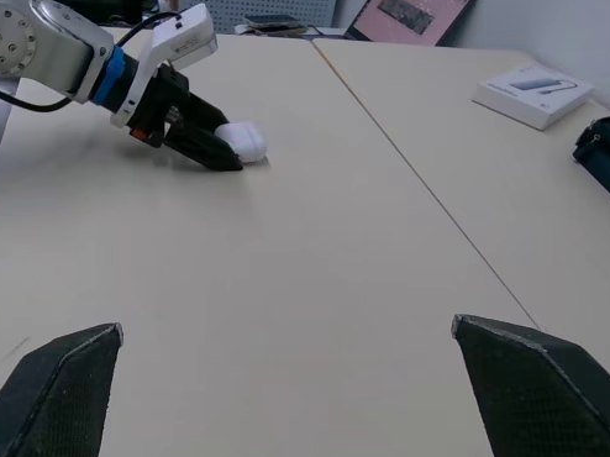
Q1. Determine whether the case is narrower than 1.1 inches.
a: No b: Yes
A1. a

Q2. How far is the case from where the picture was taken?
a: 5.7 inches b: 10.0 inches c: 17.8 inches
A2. c

